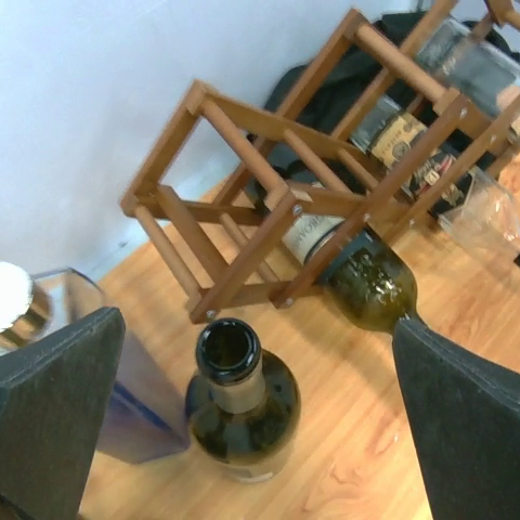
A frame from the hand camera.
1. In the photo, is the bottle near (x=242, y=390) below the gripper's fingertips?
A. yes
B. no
A. yes
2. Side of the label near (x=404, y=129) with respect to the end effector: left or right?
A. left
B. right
B. right
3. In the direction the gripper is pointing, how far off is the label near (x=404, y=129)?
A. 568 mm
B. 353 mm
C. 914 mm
B. 353 mm
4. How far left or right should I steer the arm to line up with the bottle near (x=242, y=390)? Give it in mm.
Left 7 mm
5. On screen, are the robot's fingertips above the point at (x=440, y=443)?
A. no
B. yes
B. yes
